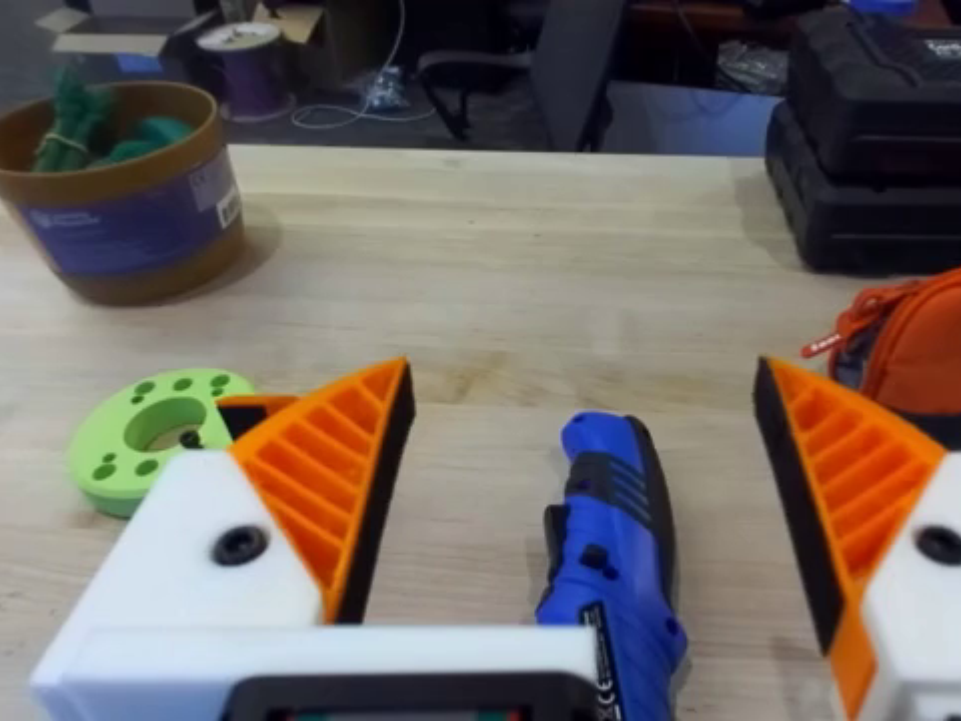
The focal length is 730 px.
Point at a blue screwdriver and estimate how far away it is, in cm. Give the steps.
Location: (613, 529)
Edge pixels: (549, 565), (675, 565)
Apparent span = 675 - 549 = 126 px
True span ≈ 5.1 cm
Distance from the camera = focal length × true span / apparent span = 730 × 5.1 / 126 = 29.5 cm
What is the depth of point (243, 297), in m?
0.477
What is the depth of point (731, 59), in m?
1.399
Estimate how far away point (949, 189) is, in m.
0.461
